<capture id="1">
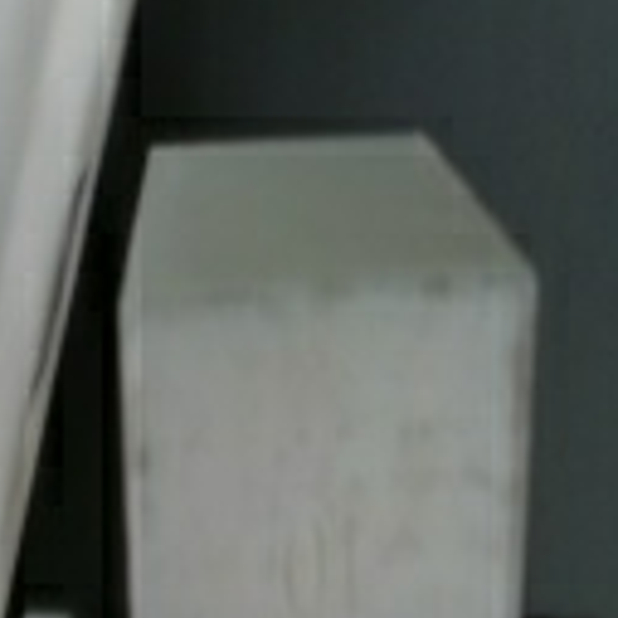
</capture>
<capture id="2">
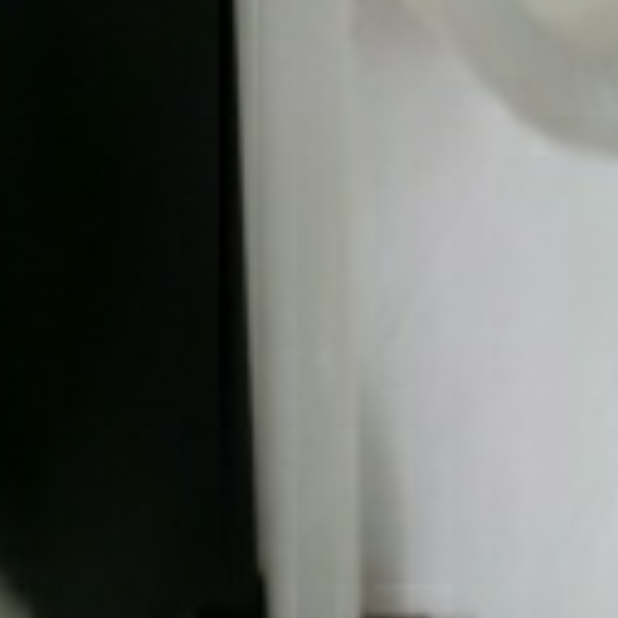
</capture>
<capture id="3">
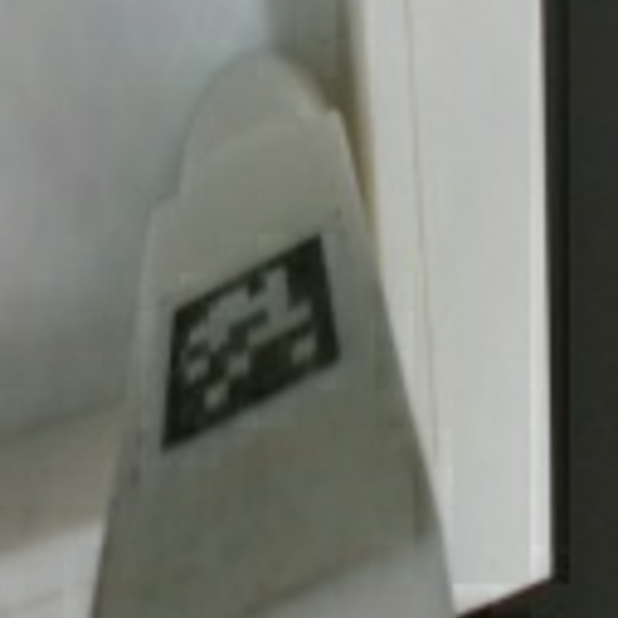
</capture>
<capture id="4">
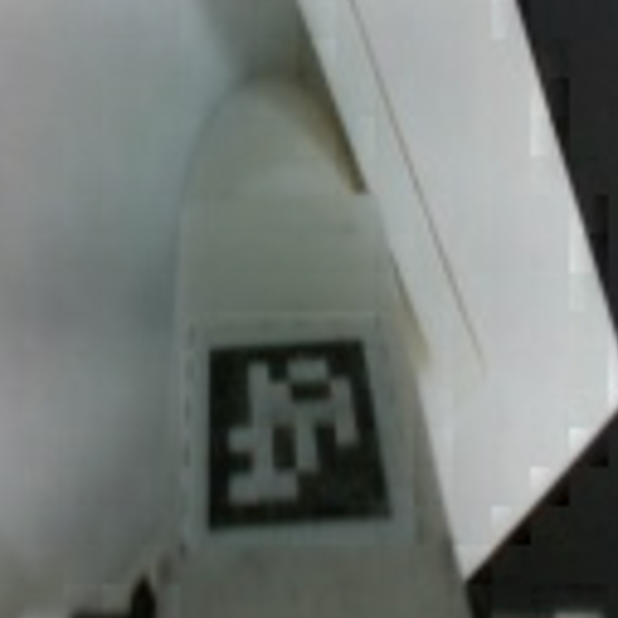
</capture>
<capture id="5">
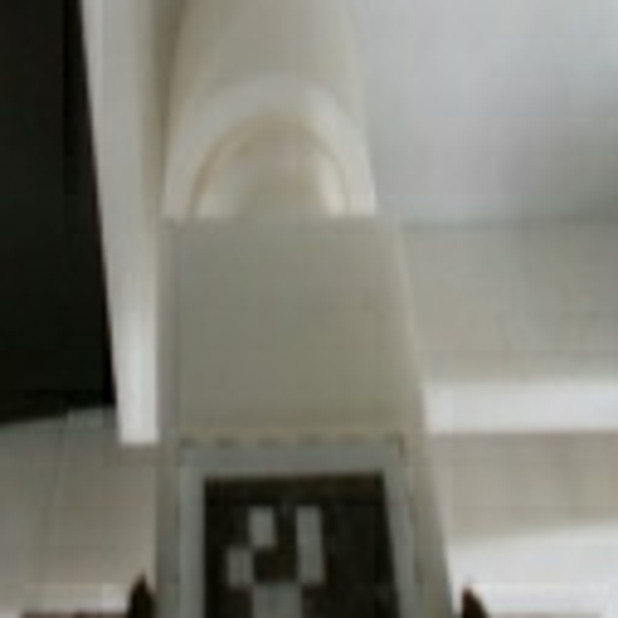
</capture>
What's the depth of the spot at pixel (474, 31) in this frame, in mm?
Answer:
139 millimeters
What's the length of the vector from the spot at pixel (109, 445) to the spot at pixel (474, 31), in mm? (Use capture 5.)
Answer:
88 millimeters
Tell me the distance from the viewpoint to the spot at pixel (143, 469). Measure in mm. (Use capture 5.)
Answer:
160 millimeters
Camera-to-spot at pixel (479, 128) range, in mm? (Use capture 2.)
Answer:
101 millimeters
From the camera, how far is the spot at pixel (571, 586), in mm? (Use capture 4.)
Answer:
191 millimeters
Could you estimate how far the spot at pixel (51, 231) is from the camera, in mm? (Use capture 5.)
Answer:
150 millimeters
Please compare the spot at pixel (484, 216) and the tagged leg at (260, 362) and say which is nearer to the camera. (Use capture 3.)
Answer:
The tagged leg at (260, 362)
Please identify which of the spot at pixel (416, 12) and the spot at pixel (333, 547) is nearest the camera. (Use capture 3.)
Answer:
The spot at pixel (333, 547)
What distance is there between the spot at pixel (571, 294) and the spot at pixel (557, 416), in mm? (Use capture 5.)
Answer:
18 millimeters
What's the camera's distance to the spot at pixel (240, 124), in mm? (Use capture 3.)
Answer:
133 millimeters
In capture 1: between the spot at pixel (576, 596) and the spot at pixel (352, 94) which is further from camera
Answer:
The spot at pixel (576, 596)
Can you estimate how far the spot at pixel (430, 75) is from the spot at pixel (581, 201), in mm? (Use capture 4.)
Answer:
57 millimeters
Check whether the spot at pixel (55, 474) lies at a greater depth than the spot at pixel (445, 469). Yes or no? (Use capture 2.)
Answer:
No
